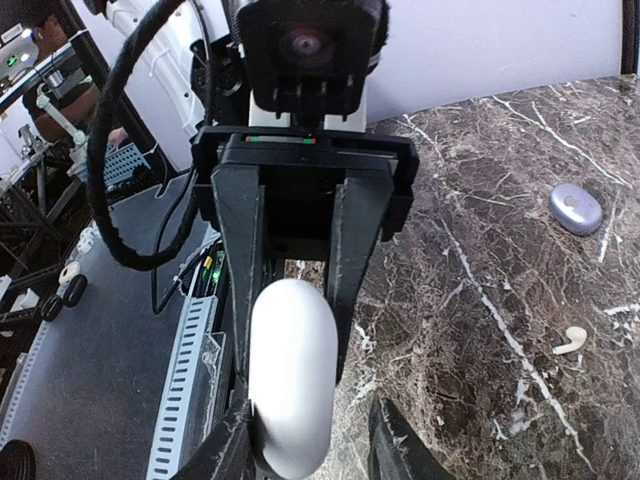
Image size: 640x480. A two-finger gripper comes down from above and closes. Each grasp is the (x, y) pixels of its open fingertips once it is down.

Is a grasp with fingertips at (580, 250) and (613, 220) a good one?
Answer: No

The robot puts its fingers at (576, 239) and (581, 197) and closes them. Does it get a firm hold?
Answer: Yes

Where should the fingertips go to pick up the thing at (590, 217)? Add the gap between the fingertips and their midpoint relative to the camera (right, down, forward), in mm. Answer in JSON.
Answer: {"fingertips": [[550, 238], [600, 203]], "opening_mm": 86, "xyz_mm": [268, -21, 272]}

